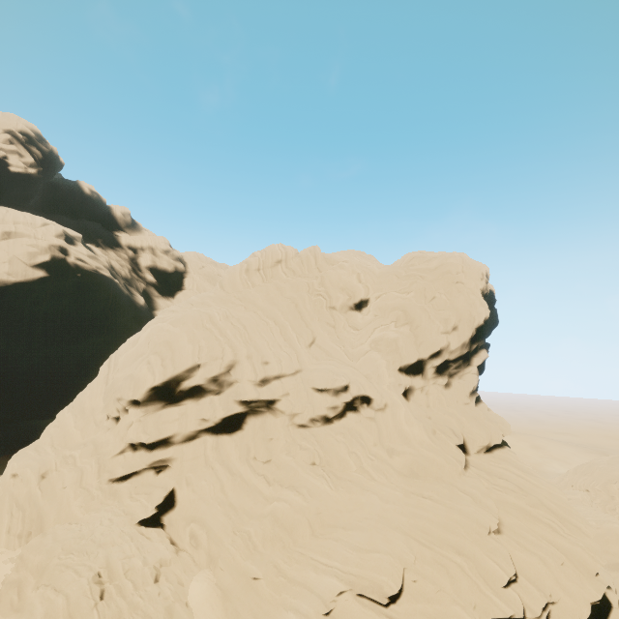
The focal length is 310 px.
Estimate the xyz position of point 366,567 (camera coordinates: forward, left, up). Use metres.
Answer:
(18.92, -3.46, -15.76)

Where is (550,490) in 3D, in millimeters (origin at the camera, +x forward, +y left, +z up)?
(24422, -19041, -14310)

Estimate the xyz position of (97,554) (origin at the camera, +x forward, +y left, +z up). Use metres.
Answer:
(20.00, 13.72, -15.84)

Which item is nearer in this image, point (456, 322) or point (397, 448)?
point (397, 448)

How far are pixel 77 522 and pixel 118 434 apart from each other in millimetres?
6730

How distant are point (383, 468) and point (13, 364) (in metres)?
59.3

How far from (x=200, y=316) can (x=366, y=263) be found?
22.5 m

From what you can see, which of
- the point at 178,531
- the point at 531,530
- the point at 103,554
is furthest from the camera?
the point at 178,531

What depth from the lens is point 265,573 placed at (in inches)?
786

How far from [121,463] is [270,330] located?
59.4 ft

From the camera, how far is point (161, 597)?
60.8ft

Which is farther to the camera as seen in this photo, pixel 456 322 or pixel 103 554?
pixel 456 322

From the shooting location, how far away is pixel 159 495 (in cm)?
2520

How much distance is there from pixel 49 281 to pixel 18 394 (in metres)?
19.0

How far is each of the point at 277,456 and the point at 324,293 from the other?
60.5 ft

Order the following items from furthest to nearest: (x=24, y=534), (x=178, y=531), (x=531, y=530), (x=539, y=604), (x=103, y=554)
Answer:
(x=24, y=534)
(x=178, y=531)
(x=531, y=530)
(x=103, y=554)
(x=539, y=604)

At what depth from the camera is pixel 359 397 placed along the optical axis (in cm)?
2844

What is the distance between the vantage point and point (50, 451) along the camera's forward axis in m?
31.1

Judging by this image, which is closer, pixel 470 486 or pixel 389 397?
pixel 470 486

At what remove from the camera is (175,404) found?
28203 millimetres

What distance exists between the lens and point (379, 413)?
2844 centimetres

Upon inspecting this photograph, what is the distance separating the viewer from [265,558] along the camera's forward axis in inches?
819

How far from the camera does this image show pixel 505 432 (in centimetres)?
2909
